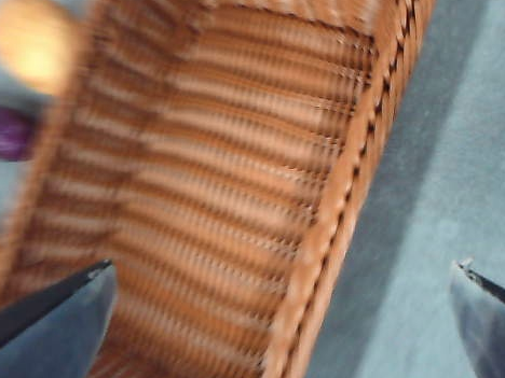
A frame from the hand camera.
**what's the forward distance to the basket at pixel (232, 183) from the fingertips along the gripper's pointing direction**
16.6cm.

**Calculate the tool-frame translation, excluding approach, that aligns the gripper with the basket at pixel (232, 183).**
3.7cm to the left, 3.9cm down.

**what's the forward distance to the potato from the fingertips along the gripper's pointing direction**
20.3cm.

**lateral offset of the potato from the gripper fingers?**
16.4cm to the left.

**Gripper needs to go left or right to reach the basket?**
Left.

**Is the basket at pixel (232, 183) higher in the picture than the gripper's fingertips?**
Yes.

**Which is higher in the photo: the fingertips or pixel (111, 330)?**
The fingertips.

